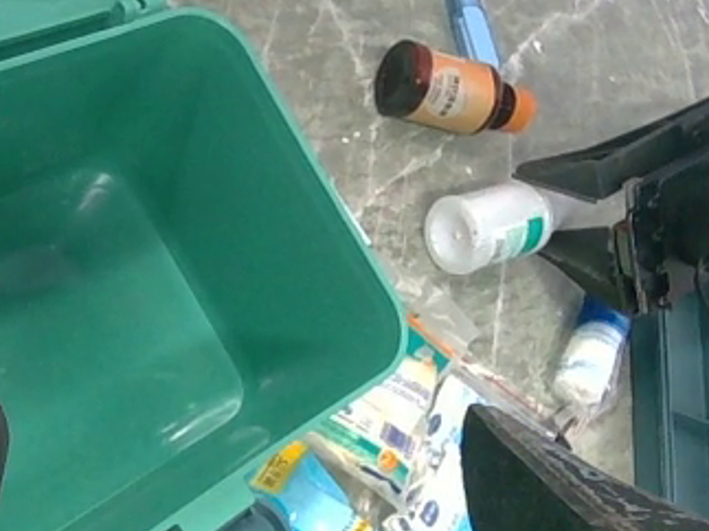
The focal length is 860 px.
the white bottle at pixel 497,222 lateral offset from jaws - right: 126 millimetres
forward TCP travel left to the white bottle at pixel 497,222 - 270 millimetres
